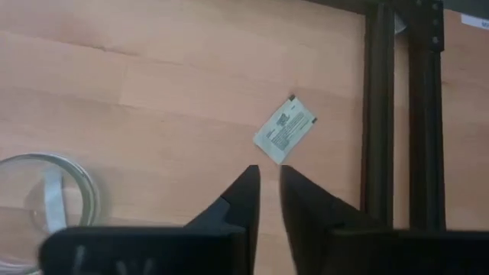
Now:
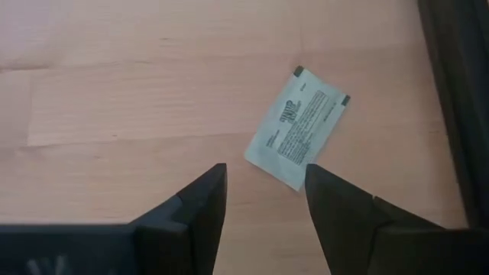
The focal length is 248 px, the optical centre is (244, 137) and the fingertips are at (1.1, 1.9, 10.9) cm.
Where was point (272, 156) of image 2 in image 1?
[268, 143]
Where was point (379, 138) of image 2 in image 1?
[327, 146]
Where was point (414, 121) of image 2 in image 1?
[346, 140]
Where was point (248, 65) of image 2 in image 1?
[264, 86]
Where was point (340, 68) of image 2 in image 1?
[315, 101]
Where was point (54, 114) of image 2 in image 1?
[139, 87]
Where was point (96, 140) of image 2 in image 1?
[164, 110]
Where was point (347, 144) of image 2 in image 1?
[309, 145]
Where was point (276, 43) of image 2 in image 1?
[282, 77]
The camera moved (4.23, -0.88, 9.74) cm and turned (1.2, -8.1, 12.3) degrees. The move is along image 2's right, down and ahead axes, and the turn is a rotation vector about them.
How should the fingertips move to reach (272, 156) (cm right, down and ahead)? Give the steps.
In image 1: (268, 143)
Lens distortion: small
Corrected for the turn = (268, 143) rotated by (-1.2, 8.1, -12.3) degrees = (305, 139)
Parallax in x = 305 − 272 = 33 px
Pixels from centre = 305 − 244 = 61 px
Depth = (focal length × move right − pixels from centre × move ahead) ÷ parallax = (248 × 4.23 − 61 × 9.74) ÷ 33 = (1049.04 − 594.14) ÷ 33 = 454.9 ÷ 33 = 13.8 cm
Right of the camera = (x − centre x) × depth ÷ focal length = (272 − 244) × 13.8 ÷ 248 = 1.6 cm
Down from the camera = (y − centre y) × depth ÷ focal length = (156 − 137) × 13.8 ÷ 248 = 1.1 cm
From the fingertips = (right, down, depth) − fingertips = (1.6, 1.1, 13.8) − (1.1, 1.9, 10.9) = (0.5, -0.8, 2.9) cm
Between the fingers? no
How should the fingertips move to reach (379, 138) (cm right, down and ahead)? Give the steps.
In image 1: (327, 146)
Lens distortion: small, but the parallax is too slight for a reliable depth
Estimated depth ≈ 13.6 cm
Right of the camera = (x − centre x) × depth ÷ focal length = (379 − 244) × 13.6 ÷ 248 = 7.4 cm
Down from the camera = (y − centre y) × depth ÷ focal length = (138 − 137) × 13.6 ÷ 248 = 0.1 cm
From the fingertips = (right, down, depth) − fingertips = (7.4, 0.1, 13.6) − (1.1, 1.9, 10.9) = (6.3, -1.8, 2.7) cm
Between the fingers? no
